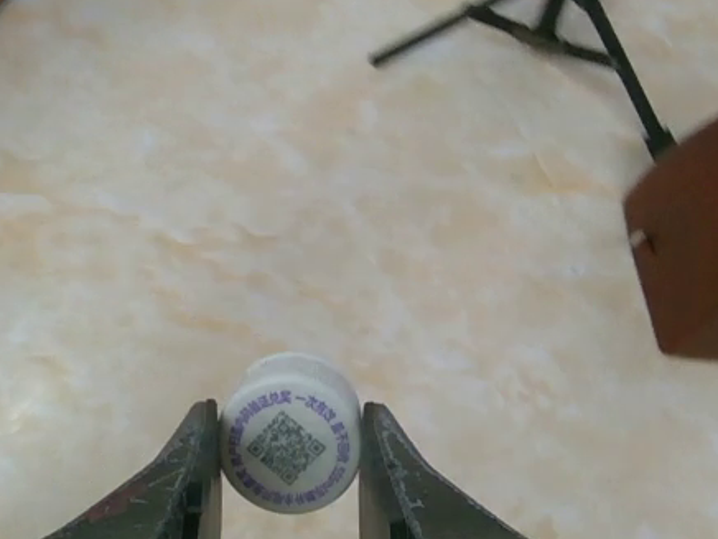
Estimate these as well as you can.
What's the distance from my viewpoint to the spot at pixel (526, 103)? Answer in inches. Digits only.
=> 18.0
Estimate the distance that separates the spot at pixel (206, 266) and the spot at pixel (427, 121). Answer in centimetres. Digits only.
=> 16.3
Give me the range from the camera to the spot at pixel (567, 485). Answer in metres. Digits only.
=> 0.354
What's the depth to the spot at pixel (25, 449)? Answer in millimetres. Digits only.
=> 341
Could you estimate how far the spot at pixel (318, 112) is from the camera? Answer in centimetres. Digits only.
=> 44.3
